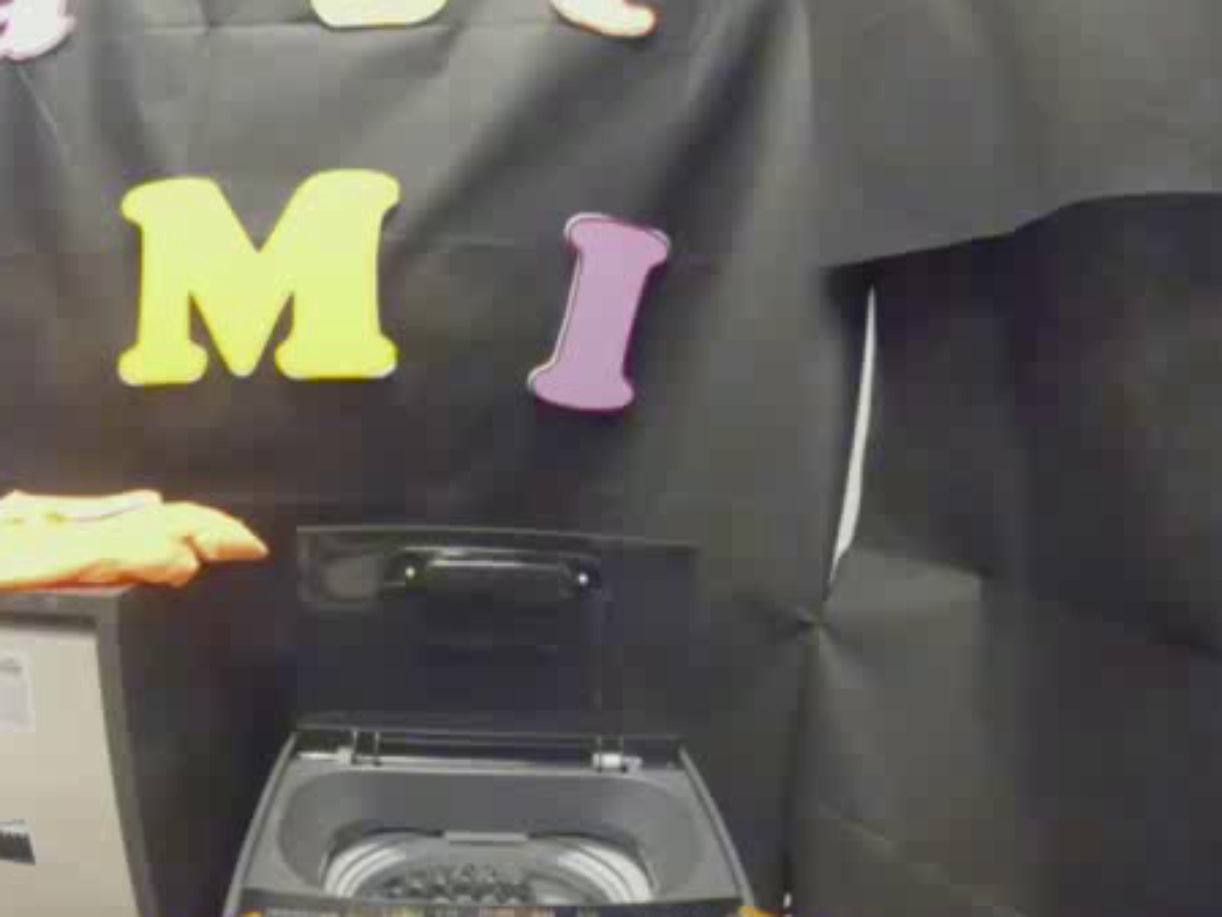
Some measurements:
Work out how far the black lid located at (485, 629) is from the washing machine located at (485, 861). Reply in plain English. The distance separating the black lid located at (485, 629) and the washing machine located at (485, 861) is roughly 0.253 m.
